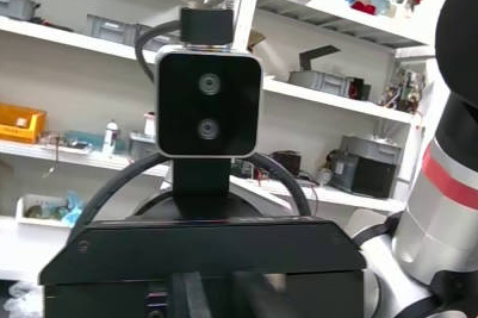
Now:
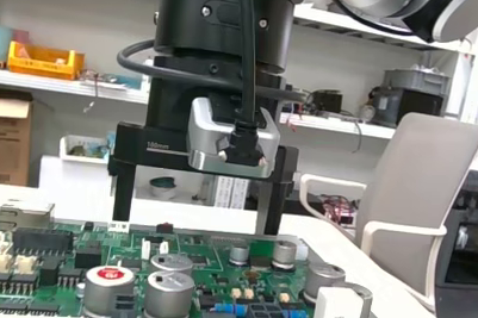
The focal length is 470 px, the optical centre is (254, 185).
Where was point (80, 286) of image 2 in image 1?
out of view
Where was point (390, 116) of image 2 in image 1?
[346, 180]
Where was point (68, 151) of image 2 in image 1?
[25, 213]
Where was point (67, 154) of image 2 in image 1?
[23, 216]
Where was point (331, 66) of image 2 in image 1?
[292, 129]
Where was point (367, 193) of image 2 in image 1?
hidden
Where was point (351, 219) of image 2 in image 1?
hidden
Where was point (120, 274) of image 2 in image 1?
out of view
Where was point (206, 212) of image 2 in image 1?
out of view
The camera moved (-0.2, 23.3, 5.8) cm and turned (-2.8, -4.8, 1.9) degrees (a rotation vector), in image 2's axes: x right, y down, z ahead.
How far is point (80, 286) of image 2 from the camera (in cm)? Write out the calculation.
Match in image 1: out of view, so can't triangulate
Depth by eye ≈ 20.3 cm
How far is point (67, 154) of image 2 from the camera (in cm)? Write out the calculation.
Match in image 1: (23, 216)
Lens distortion: small
With the camera's turn undone = (23, 216) rotated by (2.8, 4.8, -1.9) degrees = (71, 199)
Shift in y = 199 - 154 = 45 px
Pixels from centre = 199 - 185 = 14 px
Depth = (focal length · move down - pixels from centre · move ahead) / shift = (470 · 23.3 - 14 · 5.8) / 45 = (10951 - 81.2) / 45 = 10869.8 / 45 = 241.6 cm
